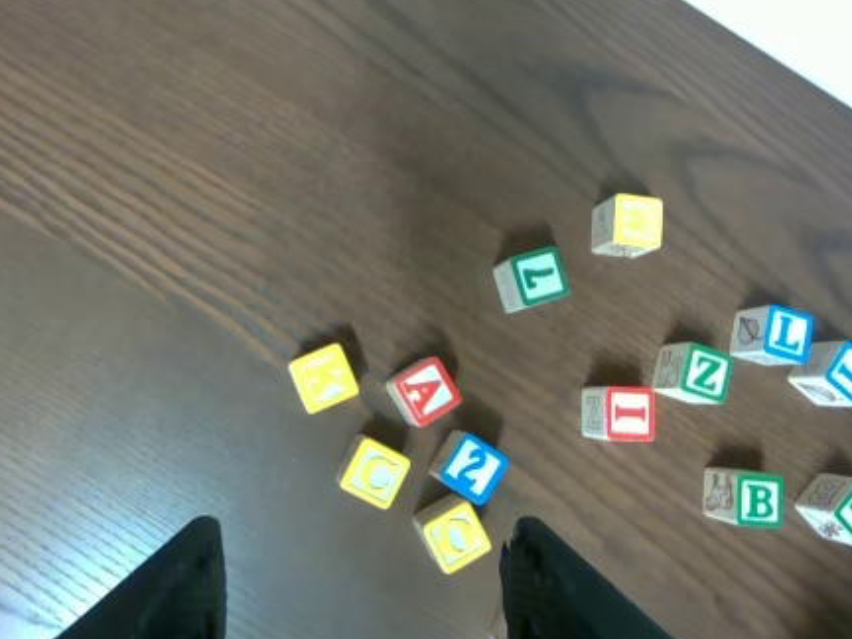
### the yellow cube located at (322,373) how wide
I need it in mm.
approximately 30 mm

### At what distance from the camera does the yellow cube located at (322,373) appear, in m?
approximately 0.348 m

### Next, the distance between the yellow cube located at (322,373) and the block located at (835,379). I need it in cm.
approximately 31.2 cm

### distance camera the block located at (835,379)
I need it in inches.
approximately 15.2 in

